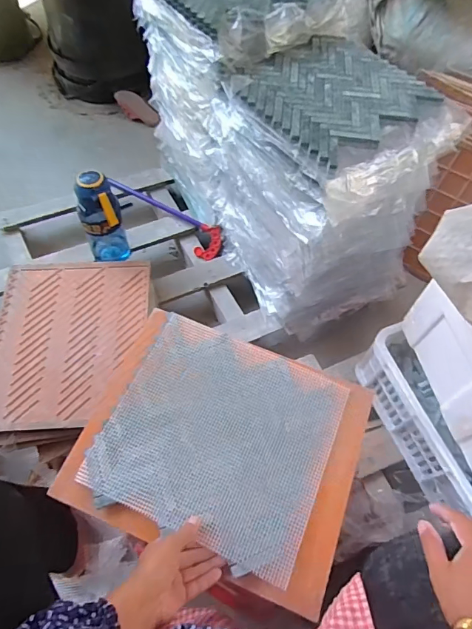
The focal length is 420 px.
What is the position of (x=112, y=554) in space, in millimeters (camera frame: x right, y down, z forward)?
(-211, 408, 717)

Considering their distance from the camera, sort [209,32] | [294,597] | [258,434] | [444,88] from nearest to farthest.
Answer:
[294,597], [258,434], [209,32], [444,88]

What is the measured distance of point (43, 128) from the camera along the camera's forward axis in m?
1.14

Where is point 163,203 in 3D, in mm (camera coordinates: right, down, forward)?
(-175, -267, 1011)

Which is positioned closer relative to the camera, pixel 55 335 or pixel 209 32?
pixel 209 32

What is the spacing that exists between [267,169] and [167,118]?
0.32 meters

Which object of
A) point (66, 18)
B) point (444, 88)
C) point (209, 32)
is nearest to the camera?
point (209, 32)

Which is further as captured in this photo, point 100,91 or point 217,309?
point 100,91

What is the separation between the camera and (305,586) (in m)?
0.49

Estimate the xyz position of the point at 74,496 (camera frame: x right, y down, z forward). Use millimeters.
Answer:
(-199, 223, 518)

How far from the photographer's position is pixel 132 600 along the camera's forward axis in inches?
15.43

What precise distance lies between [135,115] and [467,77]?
2.727 feet

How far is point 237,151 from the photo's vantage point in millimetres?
696

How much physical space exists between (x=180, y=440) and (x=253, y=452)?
9.8 cm

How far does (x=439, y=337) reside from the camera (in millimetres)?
624

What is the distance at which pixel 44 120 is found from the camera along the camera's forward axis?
115.3 centimetres

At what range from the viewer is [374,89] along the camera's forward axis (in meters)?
0.67

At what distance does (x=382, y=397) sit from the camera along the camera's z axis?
0.80m

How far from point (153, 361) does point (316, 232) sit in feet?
1.02

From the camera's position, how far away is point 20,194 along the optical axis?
3.500ft

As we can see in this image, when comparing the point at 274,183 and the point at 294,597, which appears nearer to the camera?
the point at 294,597

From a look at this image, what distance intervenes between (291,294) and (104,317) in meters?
0.35

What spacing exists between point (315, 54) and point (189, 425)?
25.06 inches
